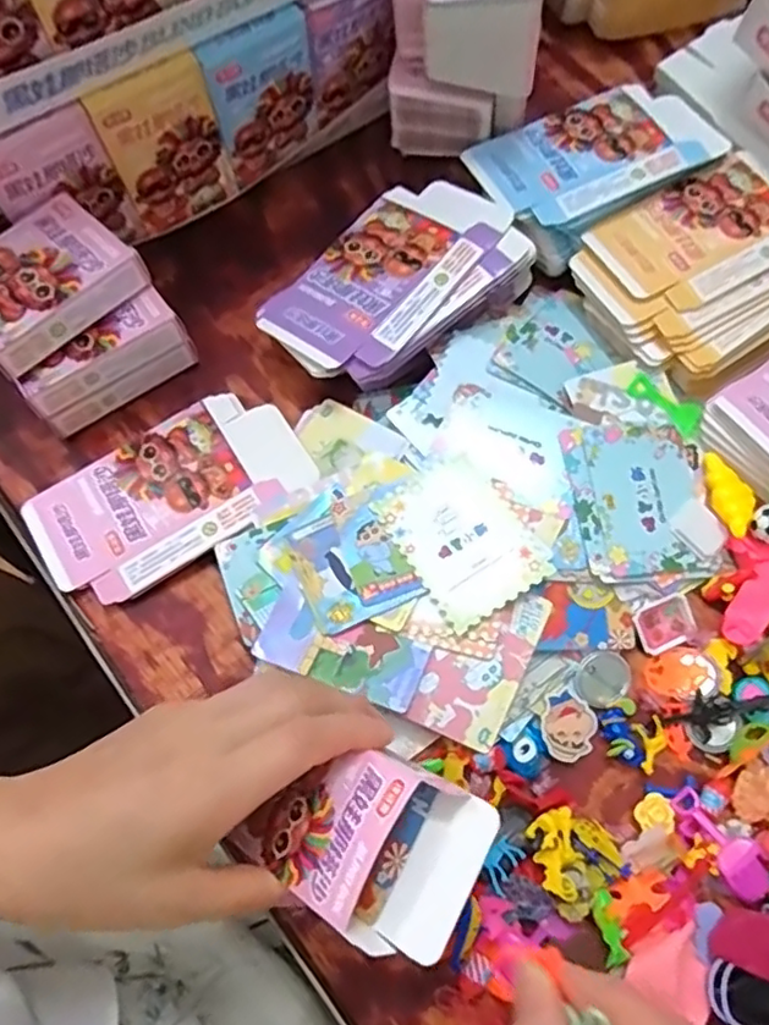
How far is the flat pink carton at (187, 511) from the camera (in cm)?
39.9
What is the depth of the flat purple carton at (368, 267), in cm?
42.0
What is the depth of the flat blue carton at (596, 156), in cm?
44.5
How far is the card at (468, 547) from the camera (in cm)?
38.3
